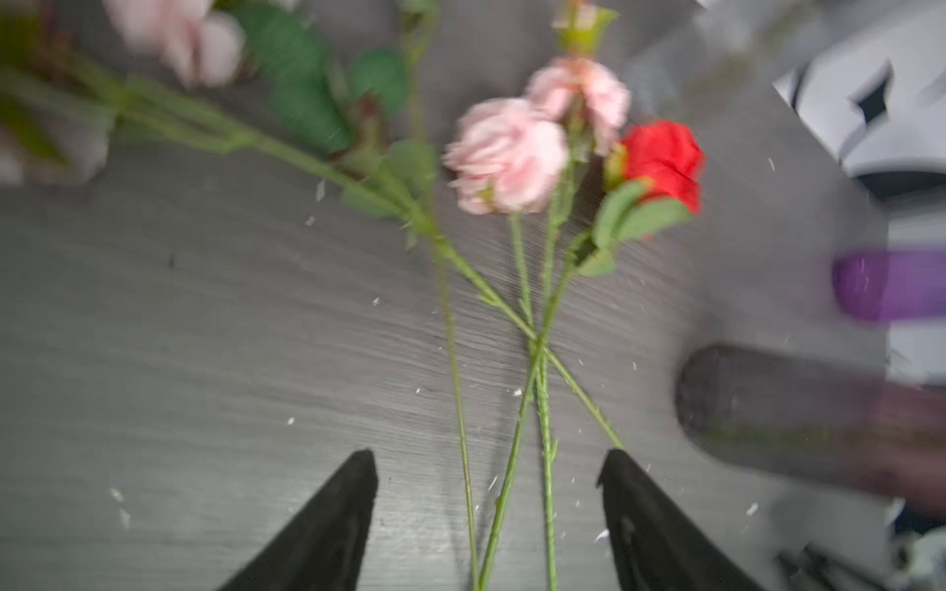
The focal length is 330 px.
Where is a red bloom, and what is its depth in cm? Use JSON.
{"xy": [663, 158], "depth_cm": 24.3}
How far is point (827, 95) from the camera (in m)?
0.482
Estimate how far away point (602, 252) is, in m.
0.249
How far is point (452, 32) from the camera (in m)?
0.239
